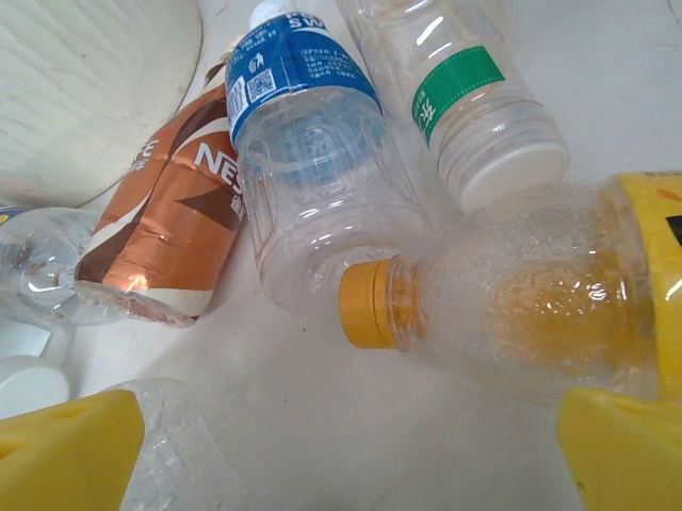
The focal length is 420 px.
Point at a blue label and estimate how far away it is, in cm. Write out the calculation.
Pixel: (290, 53)
Edge pixels: (227, 87), (349, 56)
Apparent size = sqrt((349 - 227)^2 + (87 - 56)^2) = 126 px
True size ≈ 5.4 cm
Distance from the camera = focal length * true size / apparent size = 420 * 5.4 / 126 = 18.0 cm
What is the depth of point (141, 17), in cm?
24.9
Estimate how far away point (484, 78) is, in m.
0.138
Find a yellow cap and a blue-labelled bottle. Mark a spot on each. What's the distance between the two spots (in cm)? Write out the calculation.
Yellow cap: pixel (363, 306), depth ≈ 13.2 cm
Blue-labelled bottle: pixel (330, 197), depth ≈ 15.1 cm
Offset in the image plane ≈ 3.8 cm
Depth offset = 15.1 - 13.2 = 1.9 cm
Straight-line distance = sqrt(offset in the image plane^2 + depth offset^2) = sqrt(3.8^2 + 1.9^2) = 4.2 cm
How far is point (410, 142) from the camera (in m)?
0.198
